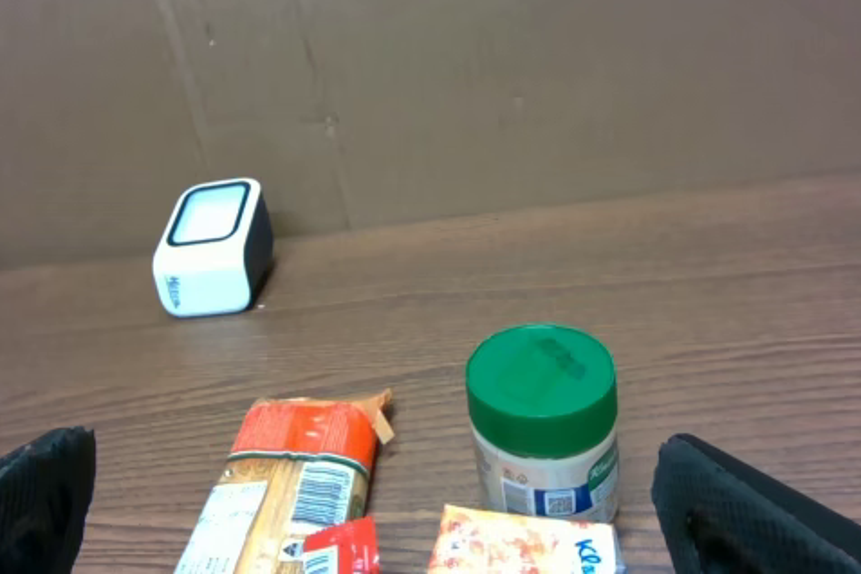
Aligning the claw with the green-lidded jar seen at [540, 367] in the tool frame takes 72 millimetres right and 87 millimetres down.
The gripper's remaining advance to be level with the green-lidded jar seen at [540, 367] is 145 millimetres.
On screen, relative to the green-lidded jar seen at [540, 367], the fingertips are lower.
